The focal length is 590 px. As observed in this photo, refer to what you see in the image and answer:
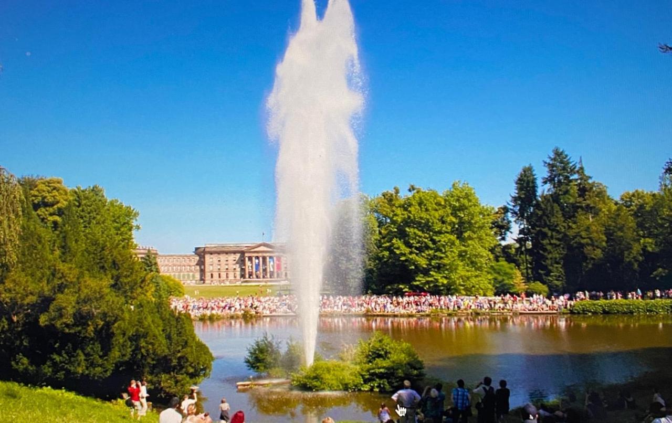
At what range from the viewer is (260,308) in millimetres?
50844

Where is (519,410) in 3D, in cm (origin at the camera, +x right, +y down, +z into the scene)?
(475, 516, 1523)

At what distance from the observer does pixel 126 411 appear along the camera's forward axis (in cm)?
1612

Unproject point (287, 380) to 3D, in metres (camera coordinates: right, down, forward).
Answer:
(-1.70, 5.96, 20.78)

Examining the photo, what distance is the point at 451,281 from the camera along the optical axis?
2096 inches

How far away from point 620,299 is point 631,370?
26.0 meters

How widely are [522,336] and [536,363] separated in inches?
360

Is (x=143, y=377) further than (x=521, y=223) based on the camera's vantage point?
No

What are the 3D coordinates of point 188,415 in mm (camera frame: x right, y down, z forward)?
(-3298, 4551, 13125)

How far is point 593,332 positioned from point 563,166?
130 feet

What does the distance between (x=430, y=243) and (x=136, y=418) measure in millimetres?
41926

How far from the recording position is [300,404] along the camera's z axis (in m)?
17.8

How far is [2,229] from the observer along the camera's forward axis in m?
14.7

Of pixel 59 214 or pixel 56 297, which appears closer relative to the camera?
pixel 56 297

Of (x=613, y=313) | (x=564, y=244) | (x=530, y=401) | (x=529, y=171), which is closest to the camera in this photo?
(x=530, y=401)

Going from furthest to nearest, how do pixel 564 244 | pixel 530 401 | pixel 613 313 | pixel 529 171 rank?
pixel 529 171 → pixel 564 244 → pixel 613 313 → pixel 530 401

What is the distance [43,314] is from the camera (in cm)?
1714

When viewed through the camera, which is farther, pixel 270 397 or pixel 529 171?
pixel 529 171

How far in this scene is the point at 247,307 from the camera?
5069 cm

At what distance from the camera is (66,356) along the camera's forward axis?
17750 mm

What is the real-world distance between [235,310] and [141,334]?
3176 cm

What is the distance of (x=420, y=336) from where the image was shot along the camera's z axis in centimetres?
3356

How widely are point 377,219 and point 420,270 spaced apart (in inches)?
720
